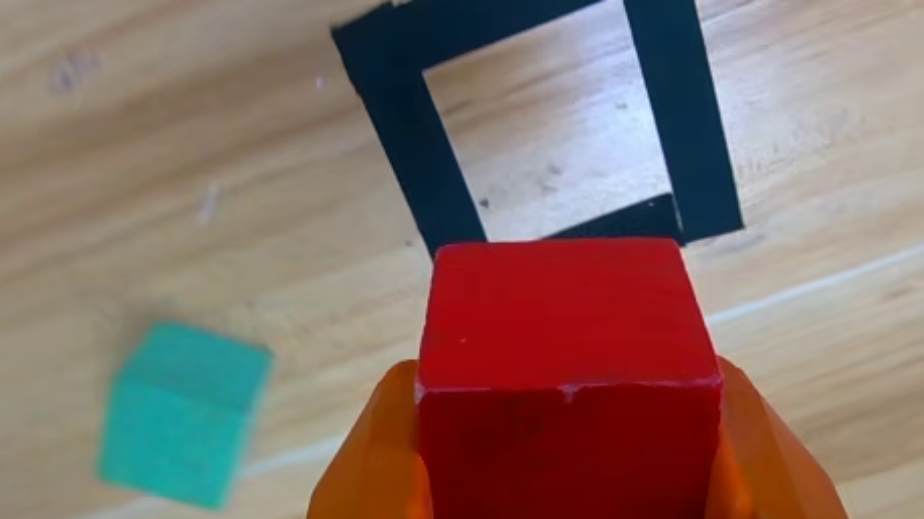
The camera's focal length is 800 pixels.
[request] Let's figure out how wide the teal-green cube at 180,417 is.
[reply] 42 mm.
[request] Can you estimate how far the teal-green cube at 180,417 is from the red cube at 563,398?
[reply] 172 mm.
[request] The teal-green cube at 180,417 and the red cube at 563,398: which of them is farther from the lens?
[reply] The teal-green cube.
